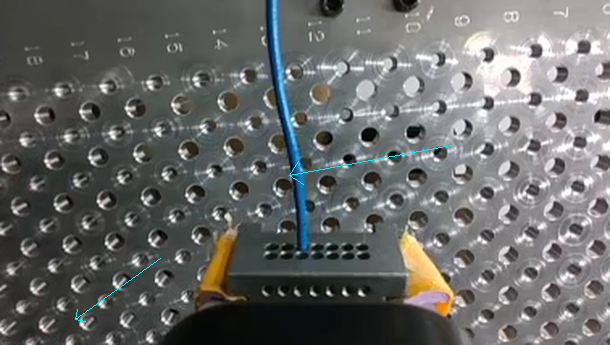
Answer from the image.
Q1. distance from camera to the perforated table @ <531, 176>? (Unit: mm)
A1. Maybe 214 mm.

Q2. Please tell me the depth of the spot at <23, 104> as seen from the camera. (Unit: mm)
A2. I'd estimate 213 mm.

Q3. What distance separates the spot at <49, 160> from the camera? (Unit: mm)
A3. 219 mm or so.

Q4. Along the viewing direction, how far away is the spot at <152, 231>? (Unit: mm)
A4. Close to 224 mm.

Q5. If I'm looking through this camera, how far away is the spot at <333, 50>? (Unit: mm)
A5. The spot at <333, 50> sits about 205 mm away.

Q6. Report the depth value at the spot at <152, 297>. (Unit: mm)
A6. Approximately 233 mm.

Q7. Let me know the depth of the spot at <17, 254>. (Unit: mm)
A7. Its depth is about 228 mm.

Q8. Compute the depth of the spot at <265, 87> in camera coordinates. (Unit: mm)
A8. About 209 mm.

